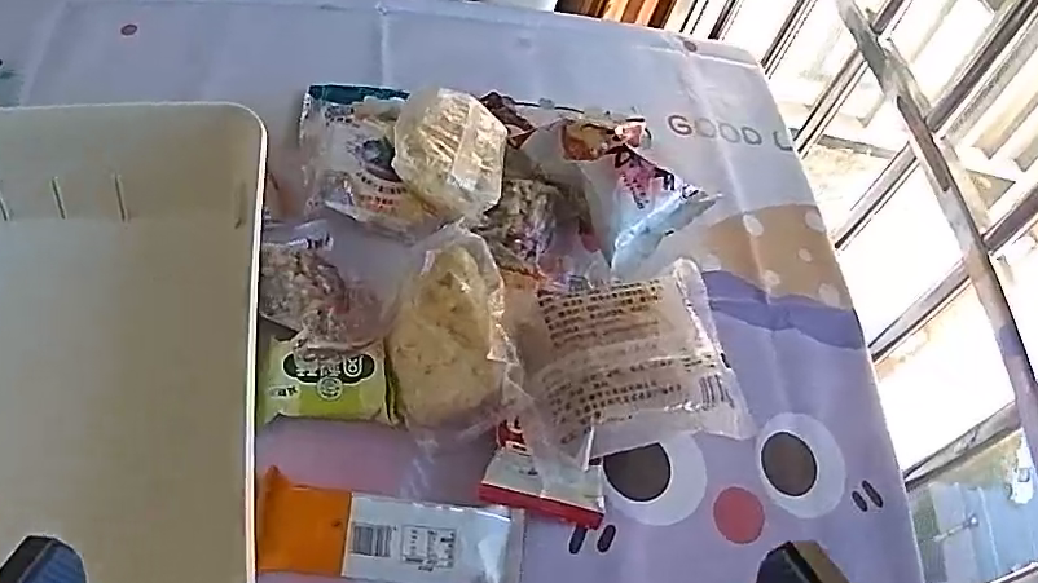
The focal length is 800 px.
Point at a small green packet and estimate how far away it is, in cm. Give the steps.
Position in the image: (297, 380)
Endpoints: (257, 379), (387, 378)
Apparent span = √((387 − 257)² + (379 − 378)²) = 130 px
Real span ≈ 6.5 cm
Depth = focal length × real span / apparent span = 800 × 6.5 / 130 = 40.0 cm
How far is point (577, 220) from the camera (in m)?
0.471
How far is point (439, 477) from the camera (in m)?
0.396
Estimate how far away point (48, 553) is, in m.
0.101
